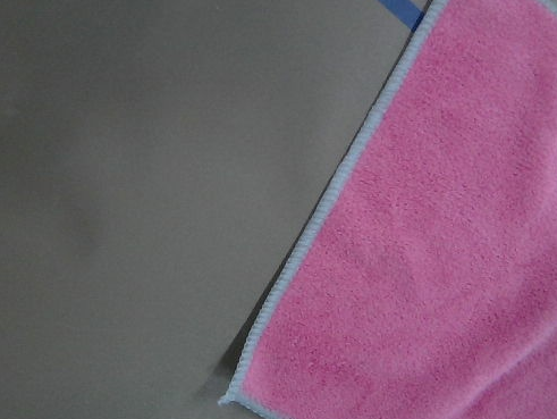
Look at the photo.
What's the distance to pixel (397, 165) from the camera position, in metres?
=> 0.252 metres.
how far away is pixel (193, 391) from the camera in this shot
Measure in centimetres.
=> 24.4 centimetres.
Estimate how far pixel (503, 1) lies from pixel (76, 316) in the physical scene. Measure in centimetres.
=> 24.7 centimetres.
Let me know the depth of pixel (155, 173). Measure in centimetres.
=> 22.6 centimetres.
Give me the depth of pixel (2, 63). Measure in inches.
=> 8.1 inches.
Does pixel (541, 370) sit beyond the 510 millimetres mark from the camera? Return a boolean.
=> False
